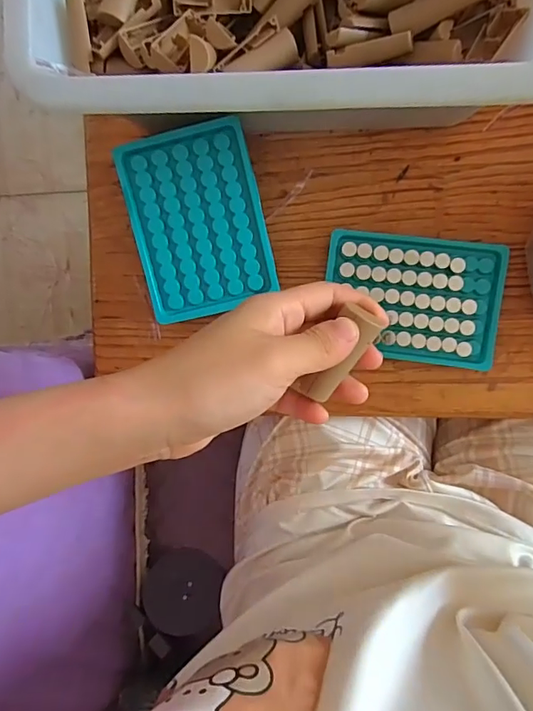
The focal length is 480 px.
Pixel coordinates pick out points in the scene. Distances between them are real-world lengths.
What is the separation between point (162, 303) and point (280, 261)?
3.95 inches

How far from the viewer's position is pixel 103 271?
40.5 centimetres

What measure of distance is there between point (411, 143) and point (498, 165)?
6.7cm

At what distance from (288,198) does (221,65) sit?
111 mm

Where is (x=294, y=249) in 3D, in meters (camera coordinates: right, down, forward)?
(0.023, -0.086, 0.386)

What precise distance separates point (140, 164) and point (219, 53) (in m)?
0.094

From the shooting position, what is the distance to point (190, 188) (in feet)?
1.147

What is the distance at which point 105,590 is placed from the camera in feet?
1.481

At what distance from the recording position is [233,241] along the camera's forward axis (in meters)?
0.355

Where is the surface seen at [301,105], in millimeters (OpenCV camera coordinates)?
(20, -144, 275)

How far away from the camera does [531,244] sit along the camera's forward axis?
13.96 inches

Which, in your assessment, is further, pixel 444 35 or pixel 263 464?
pixel 263 464

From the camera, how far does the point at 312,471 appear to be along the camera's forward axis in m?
0.392

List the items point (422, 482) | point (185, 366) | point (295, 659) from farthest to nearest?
point (422, 482)
point (295, 659)
point (185, 366)

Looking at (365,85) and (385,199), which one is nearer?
(365,85)

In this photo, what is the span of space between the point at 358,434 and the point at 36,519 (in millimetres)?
263

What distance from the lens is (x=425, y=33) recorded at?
28.3cm

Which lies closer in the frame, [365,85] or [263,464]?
[365,85]

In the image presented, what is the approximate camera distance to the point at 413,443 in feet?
1.373

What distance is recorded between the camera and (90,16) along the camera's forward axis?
0.288 meters

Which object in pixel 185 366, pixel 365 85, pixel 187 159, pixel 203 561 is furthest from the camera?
pixel 203 561

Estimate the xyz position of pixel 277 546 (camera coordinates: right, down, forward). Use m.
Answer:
(0.009, 0.158, 0.397)

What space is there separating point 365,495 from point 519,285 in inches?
8.10
